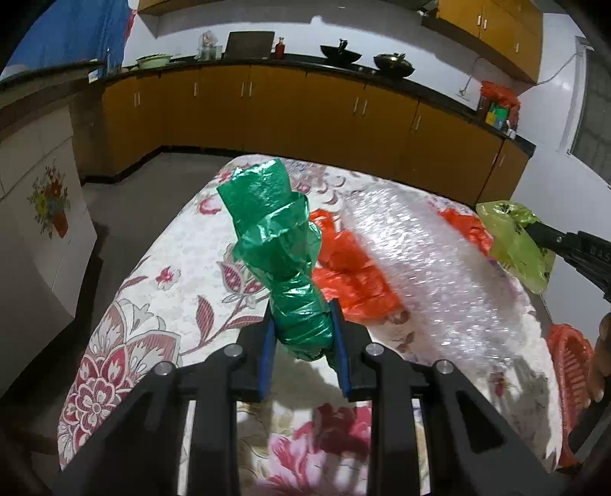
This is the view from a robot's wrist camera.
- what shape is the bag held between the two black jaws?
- Long and bunched, pinched in the middle
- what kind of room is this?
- A kitchen
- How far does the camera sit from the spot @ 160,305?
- 174 mm
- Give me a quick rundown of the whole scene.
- A black two-jaw gripper holds a dark green plastic bag over a cloth with a floral print, with orange-red and clear bags lying behind it. On the right, another black tool with a hand near it holds a light green bag. Wooden cabinets with a dark countertop curve along the back, with a couple of dark pans on top.
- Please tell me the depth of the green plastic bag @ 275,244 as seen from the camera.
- 93 mm
